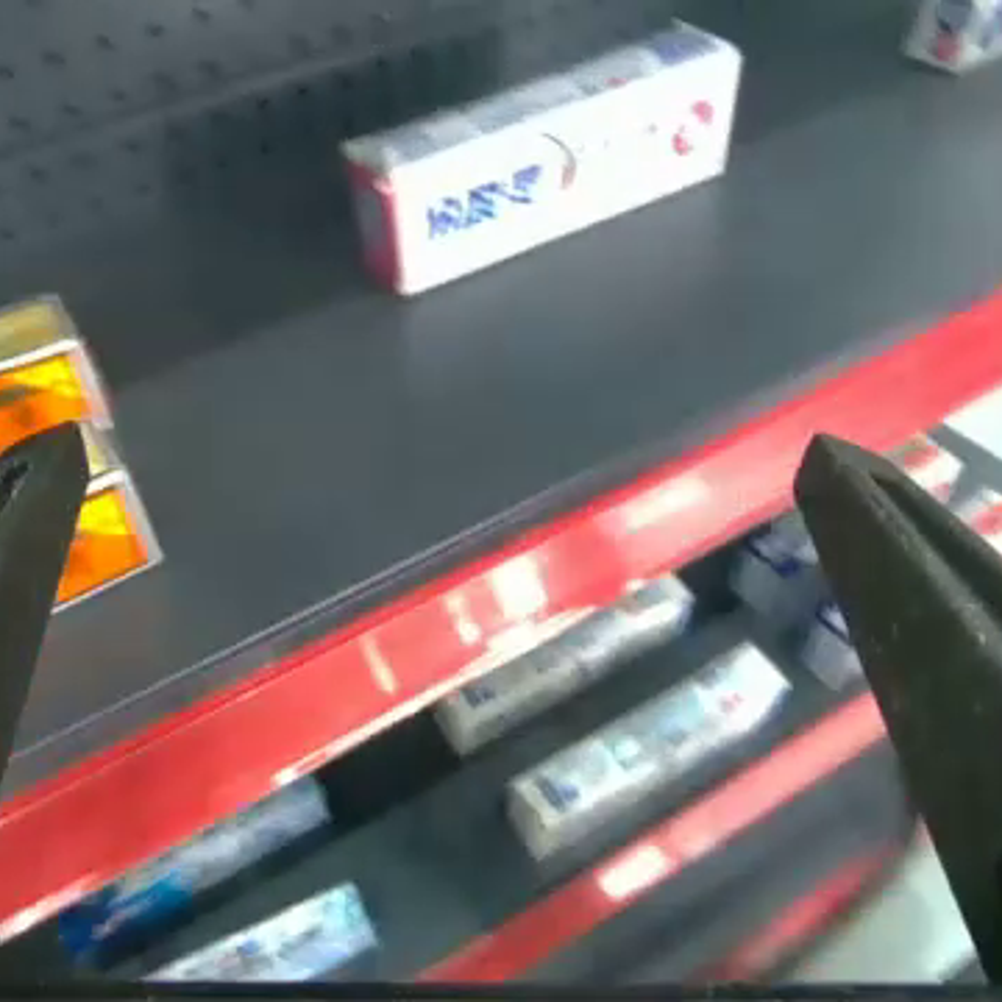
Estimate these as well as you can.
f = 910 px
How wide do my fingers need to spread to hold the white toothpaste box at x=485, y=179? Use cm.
6.9 cm.
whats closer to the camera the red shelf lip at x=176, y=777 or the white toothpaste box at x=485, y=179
The red shelf lip.
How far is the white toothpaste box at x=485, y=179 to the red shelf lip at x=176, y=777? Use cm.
27.6 cm.
